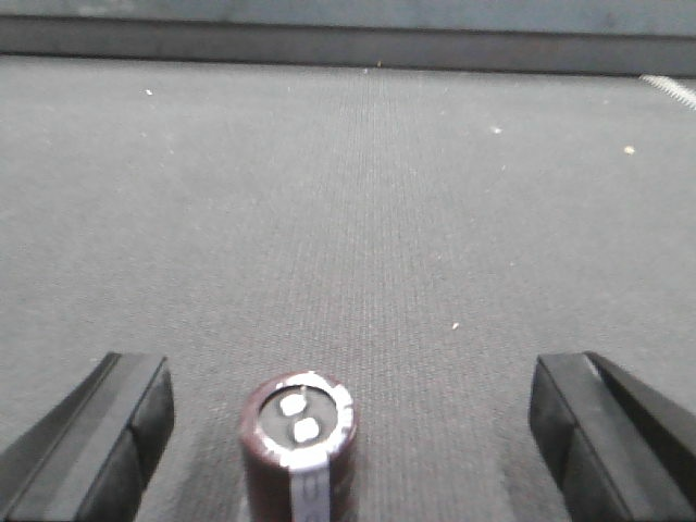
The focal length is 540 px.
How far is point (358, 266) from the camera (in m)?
0.248
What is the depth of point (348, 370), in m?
0.193
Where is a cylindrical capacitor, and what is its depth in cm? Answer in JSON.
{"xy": [298, 424], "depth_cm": 12.1}
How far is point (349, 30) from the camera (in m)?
0.515
